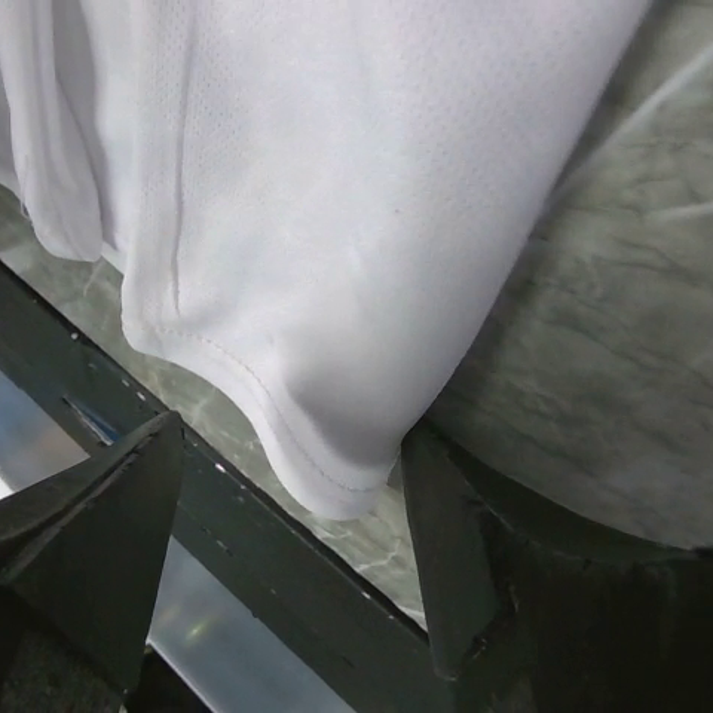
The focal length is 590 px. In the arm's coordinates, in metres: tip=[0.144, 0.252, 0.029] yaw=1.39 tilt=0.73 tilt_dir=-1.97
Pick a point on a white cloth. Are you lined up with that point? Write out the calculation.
White cloth: pixel (315, 178)
Going straight down, the gripper lands at: (302, 416)
Offset right in the image ≈ -0.007 m, after correcting for the viewing angle (in raw pixels, the point is right of the landing spot)
Offset up in the image ≈ 0.058 m
Image right, in the arm's axes = (cos(yaw), sin(yaw)) = (cos(1.39), sin(1.39)) = (0.180, 0.984)
Image up, in the arm's axes = (-sin(yaw), cos(yaw)) = (-0.984, 0.180)
Move = offset right · image right + offset up · image up = -0.007 · (0.180, 0.984) + 0.058 · (-0.984, 0.180) = (-0.058, 0.004) m
New position = tip + move = (0.144, 0.252) + (-0.058, 0.004) = (0.086, 0.256) m
Distance to move = √((-0.058)² + 0.004²) = 0.058 m
Lined up (within 0.02 m)? 0.058 ≥ 0.02, so no
